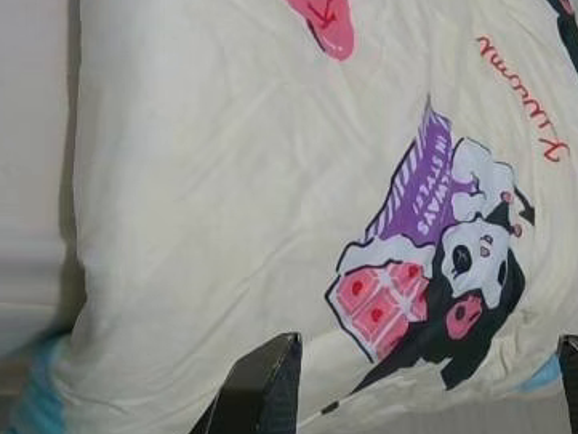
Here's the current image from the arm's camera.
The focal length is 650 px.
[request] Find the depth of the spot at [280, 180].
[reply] The estimated depth of the spot at [280, 180] from the camera is 36.6 centimetres.
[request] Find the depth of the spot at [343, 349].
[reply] The estimated depth of the spot at [343, 349] from the camera is 40.1 centimetres.
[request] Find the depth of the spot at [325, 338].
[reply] The estimated depth of the spot at [325, 338] from the camera is 38.9 centimetres.
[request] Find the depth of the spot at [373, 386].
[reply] The estimated depth of the spot at [373, 386] from the camera is 46.5 centimetres.
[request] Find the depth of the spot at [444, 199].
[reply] The estimated depth of the spot at [444, 199] from the camera is 46.4 centimetres.
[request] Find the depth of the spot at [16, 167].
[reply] The estimated depth of the spot at [16, 167] from the camera is 30.1 centimetres.
